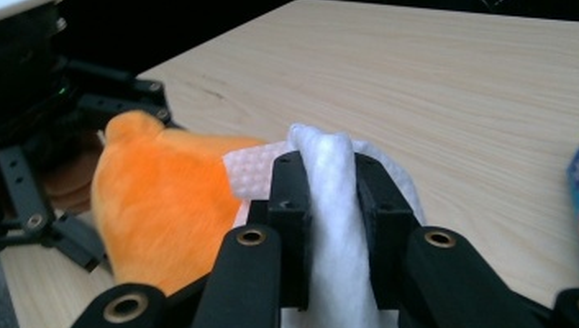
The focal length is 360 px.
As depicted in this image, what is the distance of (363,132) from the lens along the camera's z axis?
13.04 inches

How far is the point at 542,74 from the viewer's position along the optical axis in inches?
13.68

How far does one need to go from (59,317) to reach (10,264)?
0.290 ft

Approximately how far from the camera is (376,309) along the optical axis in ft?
0.257

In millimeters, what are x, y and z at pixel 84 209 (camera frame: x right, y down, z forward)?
(-138, 30, 240)

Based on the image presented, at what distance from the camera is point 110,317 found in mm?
53

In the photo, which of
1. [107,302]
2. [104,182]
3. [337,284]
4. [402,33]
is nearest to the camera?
[107,302]

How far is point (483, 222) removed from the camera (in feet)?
0.765

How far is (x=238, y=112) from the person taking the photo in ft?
1.325

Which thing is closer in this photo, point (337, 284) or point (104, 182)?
point (337, 284)

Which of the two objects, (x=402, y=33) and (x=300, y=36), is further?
(x=300, y=36)

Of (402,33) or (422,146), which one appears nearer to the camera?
(422,146)

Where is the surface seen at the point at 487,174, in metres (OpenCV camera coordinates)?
(0.147, 0.008, 0.263)

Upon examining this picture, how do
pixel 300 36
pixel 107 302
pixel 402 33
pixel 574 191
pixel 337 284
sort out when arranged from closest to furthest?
pixel 107 302 → pixel 337 284 → pixel 574 191 → pixel 402 33 → pixel 300 36

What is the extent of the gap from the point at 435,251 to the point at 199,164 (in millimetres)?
99

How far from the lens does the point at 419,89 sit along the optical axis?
368 mm

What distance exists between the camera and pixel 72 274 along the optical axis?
0.874 feet

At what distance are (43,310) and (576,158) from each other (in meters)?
0.368

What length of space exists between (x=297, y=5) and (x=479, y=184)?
1.789 feet

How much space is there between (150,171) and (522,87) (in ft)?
1.141

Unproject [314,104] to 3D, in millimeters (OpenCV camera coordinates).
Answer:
(27, -65, 385)

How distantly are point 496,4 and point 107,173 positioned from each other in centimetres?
180.0

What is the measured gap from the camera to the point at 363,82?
15.80 inches
